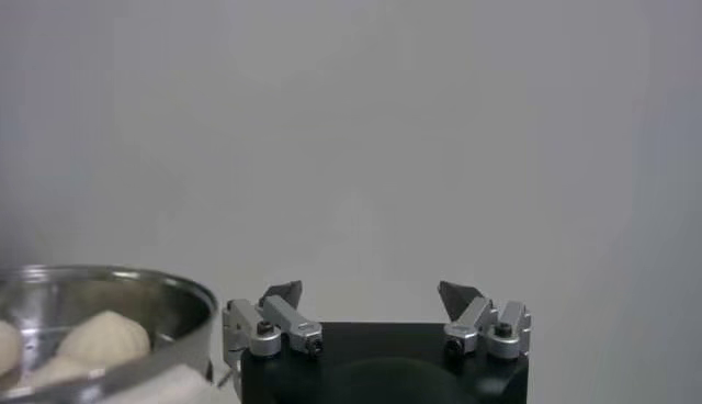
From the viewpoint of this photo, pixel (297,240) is 0.599 m away.
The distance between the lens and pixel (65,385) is 0.202 m.
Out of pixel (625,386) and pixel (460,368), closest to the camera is pixel (460,368).
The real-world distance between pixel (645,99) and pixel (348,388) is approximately 0.484 m.
